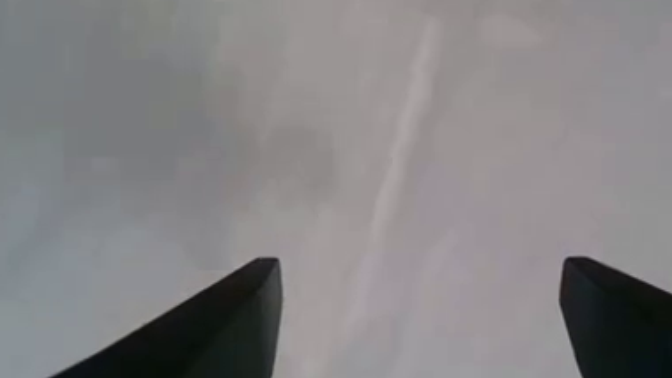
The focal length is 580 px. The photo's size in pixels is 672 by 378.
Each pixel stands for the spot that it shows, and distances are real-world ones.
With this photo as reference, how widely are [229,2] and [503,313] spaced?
173 millimetres

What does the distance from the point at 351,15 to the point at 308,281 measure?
0.347 ft

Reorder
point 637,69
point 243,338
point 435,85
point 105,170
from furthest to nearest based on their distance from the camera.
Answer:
point 637,69 → point 435,85 → point 105,170 → point 243,338

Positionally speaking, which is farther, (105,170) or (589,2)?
(589,2)

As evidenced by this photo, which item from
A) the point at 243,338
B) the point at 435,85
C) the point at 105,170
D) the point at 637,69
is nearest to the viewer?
the point at 243,338

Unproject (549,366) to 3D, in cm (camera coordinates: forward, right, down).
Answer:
(26.3, 10.0, 8.4)

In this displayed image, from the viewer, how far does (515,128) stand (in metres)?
0.243

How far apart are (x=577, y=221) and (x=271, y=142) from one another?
144 millimetres

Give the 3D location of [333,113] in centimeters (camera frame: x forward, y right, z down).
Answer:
(22.4, -0.1, -2.9)

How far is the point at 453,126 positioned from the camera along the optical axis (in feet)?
0.776

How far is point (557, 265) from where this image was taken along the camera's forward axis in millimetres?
258

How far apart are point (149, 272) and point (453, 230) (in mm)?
122

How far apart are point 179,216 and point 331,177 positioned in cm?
5.9

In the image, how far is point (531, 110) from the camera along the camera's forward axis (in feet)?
0.801

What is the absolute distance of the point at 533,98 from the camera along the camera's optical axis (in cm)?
24.4

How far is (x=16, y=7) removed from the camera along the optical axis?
0.195 m

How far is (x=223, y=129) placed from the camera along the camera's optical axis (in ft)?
0.707

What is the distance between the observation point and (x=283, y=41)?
0.710ft

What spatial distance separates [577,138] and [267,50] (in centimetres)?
14.1

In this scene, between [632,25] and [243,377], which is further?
[632,25]

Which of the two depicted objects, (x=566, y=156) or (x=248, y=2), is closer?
(x=248, y=2)

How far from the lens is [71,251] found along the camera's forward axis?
0.208m

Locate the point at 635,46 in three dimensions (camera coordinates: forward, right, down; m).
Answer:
(0.252, 0.137, -0.065)
